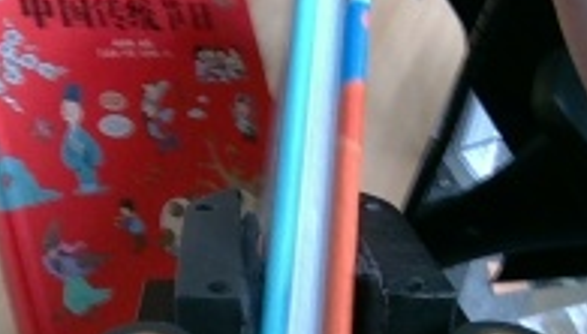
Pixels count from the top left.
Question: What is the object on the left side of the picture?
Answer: A red illustrated book with Chinese characters

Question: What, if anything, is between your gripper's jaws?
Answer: Something thin and upright with light blue, white and orange edges, like a book or books seen from the edge, is between the jaws.

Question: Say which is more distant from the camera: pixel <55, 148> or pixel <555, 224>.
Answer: Pixel <555, 224> is farther.

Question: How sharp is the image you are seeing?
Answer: The image is rather blurry and low in resolution, with little fine detail.

